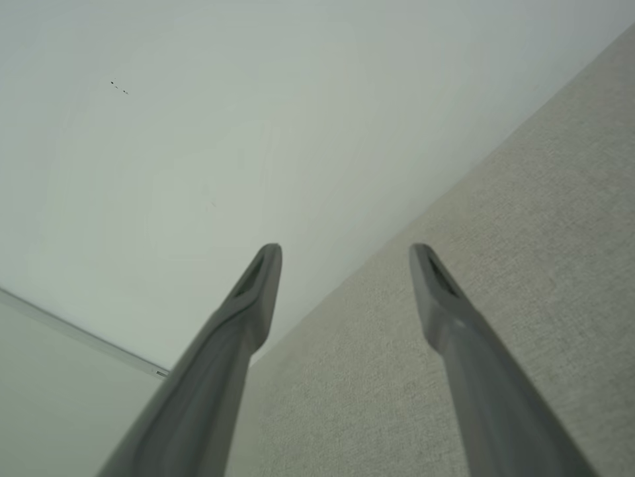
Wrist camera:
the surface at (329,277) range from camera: 0.768 m
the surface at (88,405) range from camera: 0.889 m
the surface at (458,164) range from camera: 0.581 m
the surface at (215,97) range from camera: 0.588 m
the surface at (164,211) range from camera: 0.738 m
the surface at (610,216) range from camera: 0.196 m
